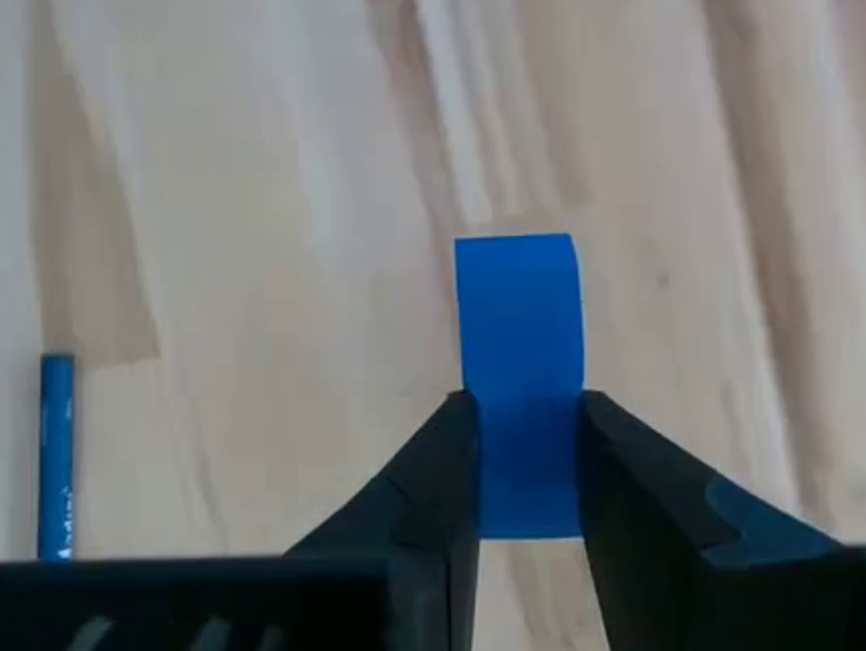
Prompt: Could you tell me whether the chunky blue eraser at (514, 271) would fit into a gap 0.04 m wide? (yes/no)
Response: yes

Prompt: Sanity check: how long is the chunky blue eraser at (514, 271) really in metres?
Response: 0.046

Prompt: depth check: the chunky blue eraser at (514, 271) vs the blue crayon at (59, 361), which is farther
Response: blue crayon

